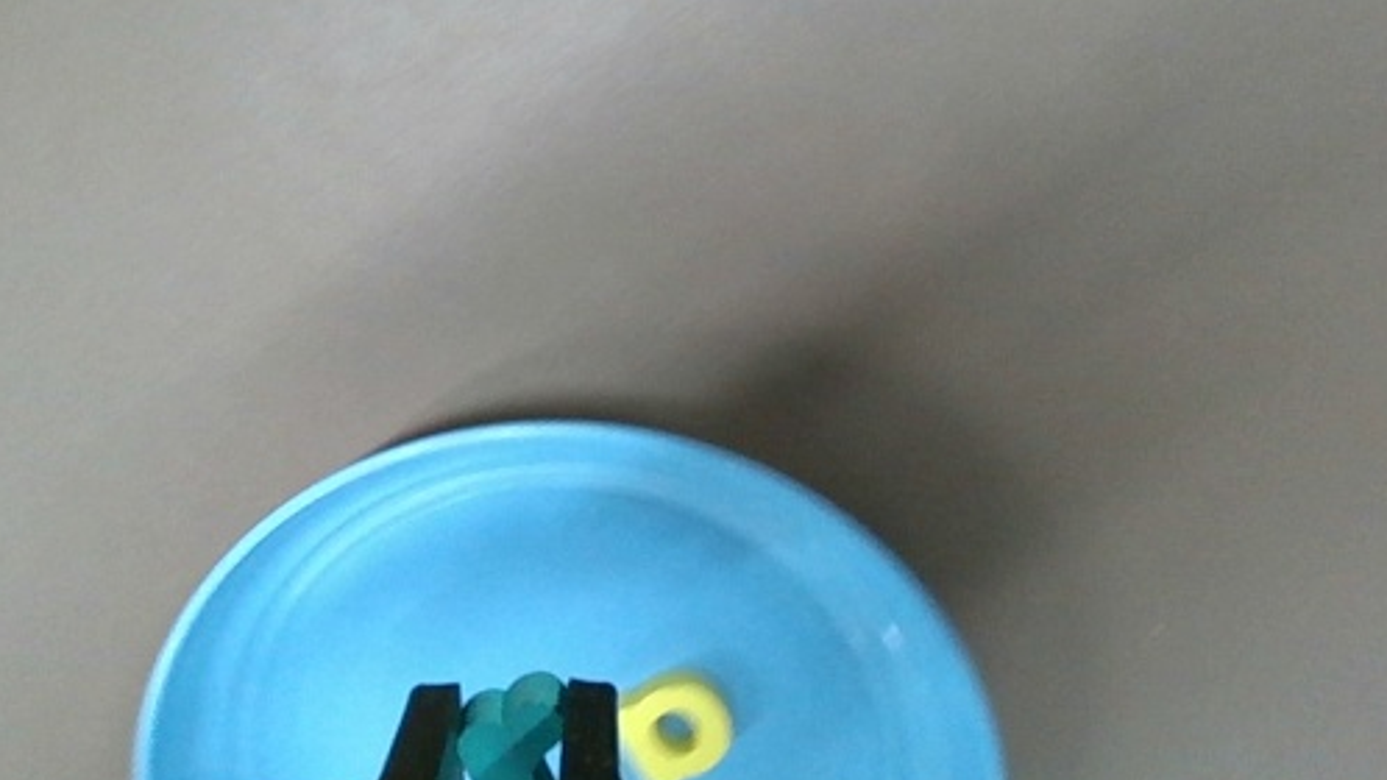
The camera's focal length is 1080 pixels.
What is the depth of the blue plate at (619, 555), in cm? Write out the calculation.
True size ≈ 17.3 cm
Edge pixels: (174, 630), (977, 682)
Size in the image = √((977 − 174)² + (682 − 630)²) = 805 px
Distance = focal length × true size ÷ size in the image = 1080 × 17.3 ÷ 805 = 23.2 cm
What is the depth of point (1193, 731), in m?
0.255
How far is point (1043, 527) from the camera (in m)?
0.246
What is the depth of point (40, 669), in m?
0.269
